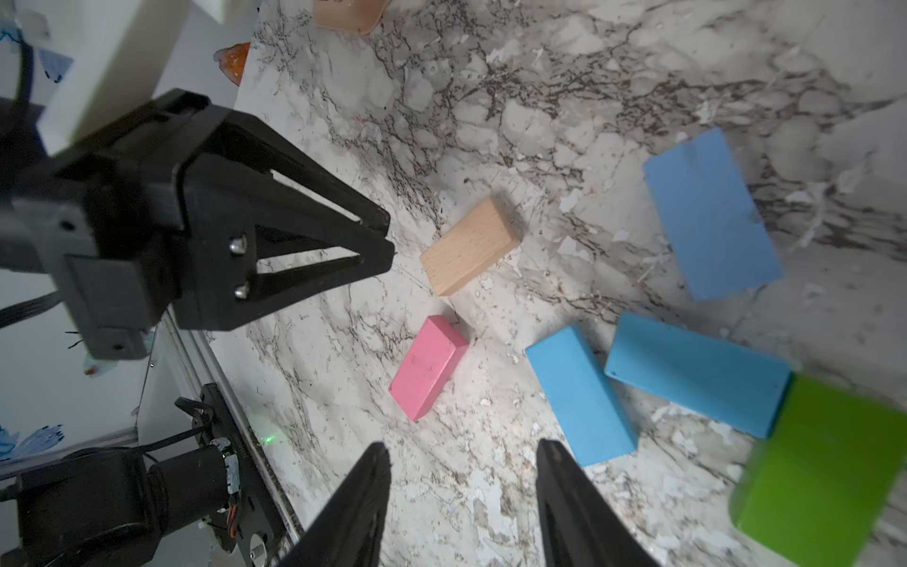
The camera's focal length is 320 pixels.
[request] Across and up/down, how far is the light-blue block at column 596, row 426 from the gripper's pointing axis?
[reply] 2.6 inches right, 1.4 inches down
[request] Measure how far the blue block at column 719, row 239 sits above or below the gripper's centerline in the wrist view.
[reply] 1.8 inches up
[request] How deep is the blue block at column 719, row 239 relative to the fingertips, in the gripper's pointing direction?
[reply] 2.3 inches
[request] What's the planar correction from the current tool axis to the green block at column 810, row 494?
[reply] 4.9 inches right, 0.9 inches down
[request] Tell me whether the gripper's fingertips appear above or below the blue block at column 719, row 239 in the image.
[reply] below
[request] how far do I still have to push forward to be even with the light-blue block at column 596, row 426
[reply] 1.7 inches
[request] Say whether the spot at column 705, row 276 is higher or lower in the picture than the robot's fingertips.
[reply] higher
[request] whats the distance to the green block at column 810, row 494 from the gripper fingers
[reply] 5.0 inches
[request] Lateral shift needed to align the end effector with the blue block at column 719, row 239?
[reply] 4.1 inches right
